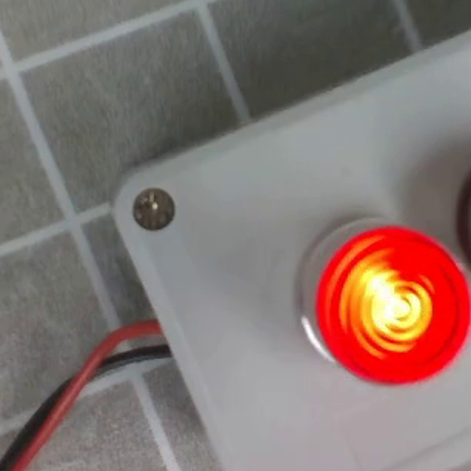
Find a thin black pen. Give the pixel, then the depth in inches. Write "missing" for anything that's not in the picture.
missing
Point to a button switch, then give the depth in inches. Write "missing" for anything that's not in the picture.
(393, 300), 5.7 inches
